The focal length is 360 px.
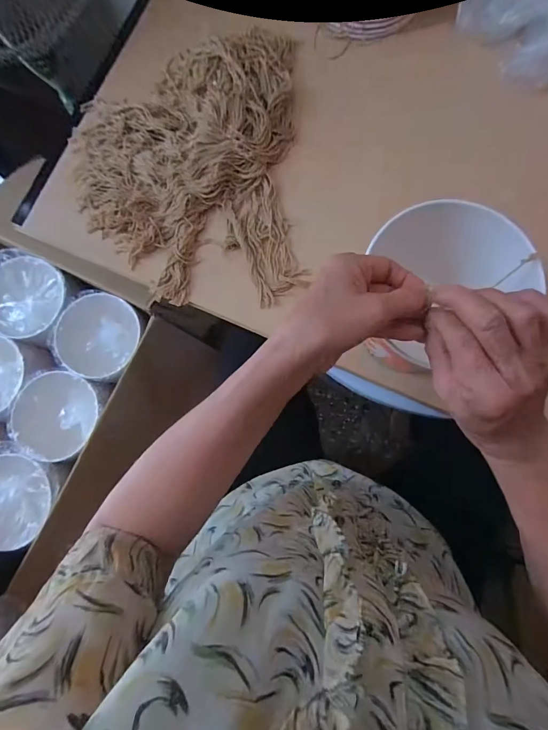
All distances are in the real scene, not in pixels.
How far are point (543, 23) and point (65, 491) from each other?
100.5 cm

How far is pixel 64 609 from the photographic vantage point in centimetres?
22.5

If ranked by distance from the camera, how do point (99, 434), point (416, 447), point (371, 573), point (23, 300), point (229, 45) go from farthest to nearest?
point (416, 447) → point (23, 300) → point (99, 434) → point (229, 45) → point (371, 573)

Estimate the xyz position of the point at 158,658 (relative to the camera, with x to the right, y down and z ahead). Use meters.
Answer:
(-0.056, 0.143, 0.176)

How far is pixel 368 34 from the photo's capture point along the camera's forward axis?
1.706ft

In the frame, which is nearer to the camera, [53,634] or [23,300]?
[53,634]

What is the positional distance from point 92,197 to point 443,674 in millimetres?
612

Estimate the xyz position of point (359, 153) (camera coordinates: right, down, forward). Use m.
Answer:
(0.127, -0.315, 0.540)

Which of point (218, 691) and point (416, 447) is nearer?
point (218, 691)

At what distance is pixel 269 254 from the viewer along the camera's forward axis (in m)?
0.479

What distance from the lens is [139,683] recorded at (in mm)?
165

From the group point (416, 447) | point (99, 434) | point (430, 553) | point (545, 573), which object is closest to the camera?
point (545, 573)

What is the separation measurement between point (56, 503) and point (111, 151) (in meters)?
0.580

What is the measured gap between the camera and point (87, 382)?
0.679 m

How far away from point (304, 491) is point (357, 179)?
451 mm

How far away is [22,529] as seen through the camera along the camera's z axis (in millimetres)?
657

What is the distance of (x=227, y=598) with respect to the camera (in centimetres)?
21.5

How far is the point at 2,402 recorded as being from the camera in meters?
0.684

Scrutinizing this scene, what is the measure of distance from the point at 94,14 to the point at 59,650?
3.874 ft

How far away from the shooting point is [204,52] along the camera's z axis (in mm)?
499

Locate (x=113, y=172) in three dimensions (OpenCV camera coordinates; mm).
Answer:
(-221, -265, 500)

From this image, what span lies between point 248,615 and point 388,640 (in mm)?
86
